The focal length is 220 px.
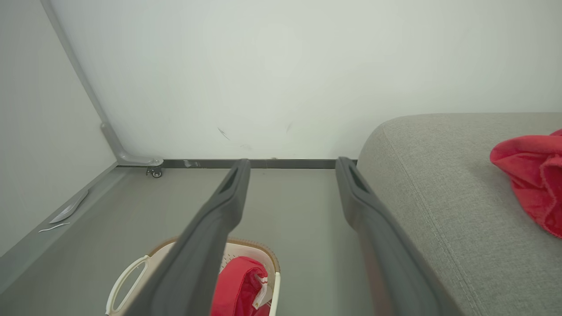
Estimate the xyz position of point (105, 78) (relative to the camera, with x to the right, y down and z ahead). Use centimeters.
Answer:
(-62.9, -27.9, 76.1)

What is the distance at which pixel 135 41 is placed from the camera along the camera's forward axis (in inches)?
26.81

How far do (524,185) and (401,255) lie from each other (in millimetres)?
298

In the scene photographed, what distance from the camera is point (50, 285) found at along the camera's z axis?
0.560m

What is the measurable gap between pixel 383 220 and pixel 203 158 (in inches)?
36.27

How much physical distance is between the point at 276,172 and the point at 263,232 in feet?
0.918

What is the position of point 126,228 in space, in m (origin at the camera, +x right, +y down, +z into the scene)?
(-0.511, 0.237, 0.708)

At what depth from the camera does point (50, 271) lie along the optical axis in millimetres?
592

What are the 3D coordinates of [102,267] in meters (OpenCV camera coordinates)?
(-0.506, 0.314, 0.598)

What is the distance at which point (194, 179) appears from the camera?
88.5 centimetres

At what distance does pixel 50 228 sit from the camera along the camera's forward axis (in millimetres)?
676

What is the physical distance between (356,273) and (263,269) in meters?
0.252

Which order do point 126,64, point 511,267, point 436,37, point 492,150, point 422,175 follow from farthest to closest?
point 126,64, point 436,37, point 422,175, point 492,150, point 511,267

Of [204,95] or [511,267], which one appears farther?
[204,95]

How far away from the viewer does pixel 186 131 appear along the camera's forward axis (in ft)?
2.795

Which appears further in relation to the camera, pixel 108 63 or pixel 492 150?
pixel 108 63

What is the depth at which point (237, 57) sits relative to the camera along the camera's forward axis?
2.200 feet

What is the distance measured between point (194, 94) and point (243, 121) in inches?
7.53

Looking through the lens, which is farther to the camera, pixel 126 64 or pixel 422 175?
pixel 126 64

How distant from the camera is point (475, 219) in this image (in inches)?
9.31

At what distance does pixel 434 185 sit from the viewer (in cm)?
29.3

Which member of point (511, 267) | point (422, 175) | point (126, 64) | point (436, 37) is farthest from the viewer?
point (126, 64)

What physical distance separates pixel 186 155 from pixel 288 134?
44.8 centimetres
